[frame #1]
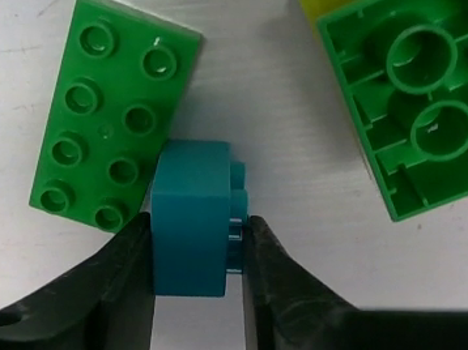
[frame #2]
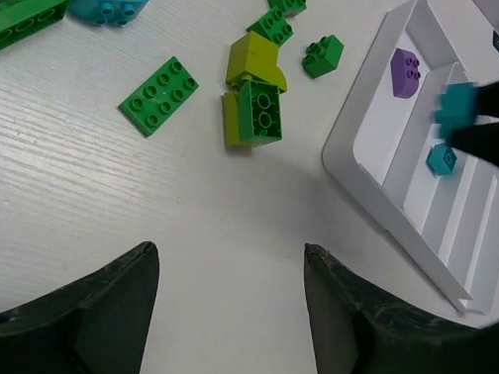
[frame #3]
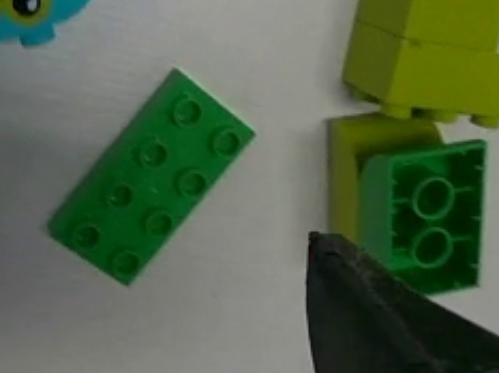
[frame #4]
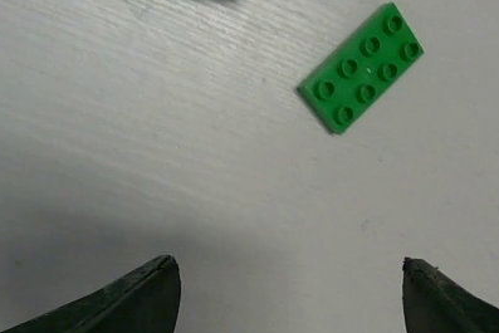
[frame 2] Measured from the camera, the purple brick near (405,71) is forty-nine centimetres away.
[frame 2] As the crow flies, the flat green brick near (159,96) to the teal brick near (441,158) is forty centimetres.
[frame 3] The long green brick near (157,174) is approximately three centimetres in width.
